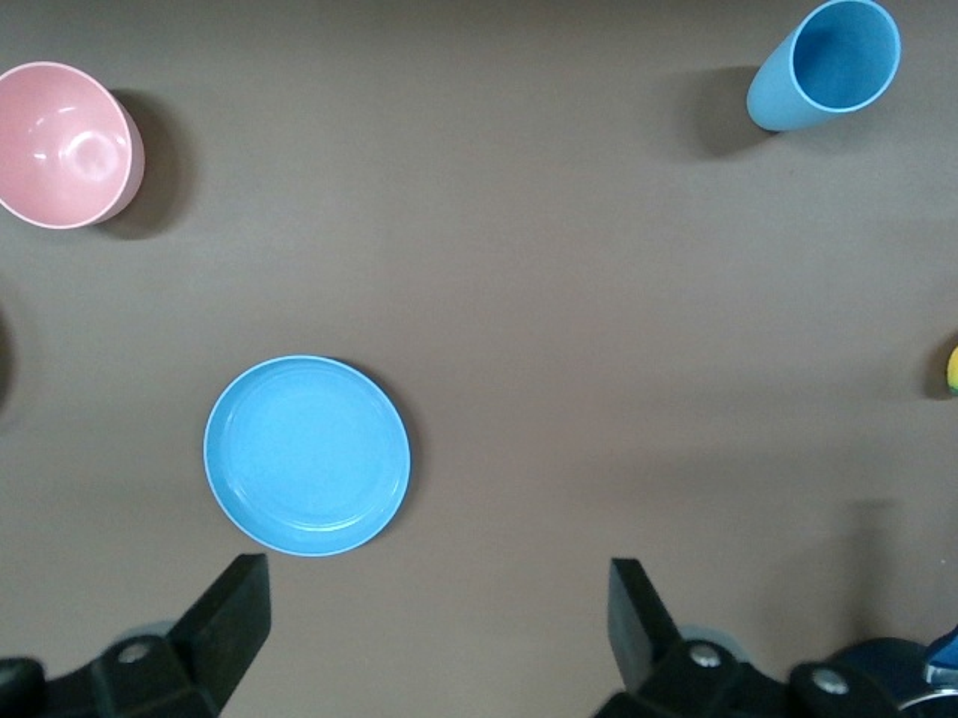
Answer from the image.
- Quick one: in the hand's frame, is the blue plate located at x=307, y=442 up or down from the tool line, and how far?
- 6.5 centimetres down
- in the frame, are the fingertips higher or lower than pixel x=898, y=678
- Higher
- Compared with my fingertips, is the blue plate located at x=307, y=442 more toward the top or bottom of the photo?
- Top
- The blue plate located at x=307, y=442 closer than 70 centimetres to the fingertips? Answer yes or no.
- Yes
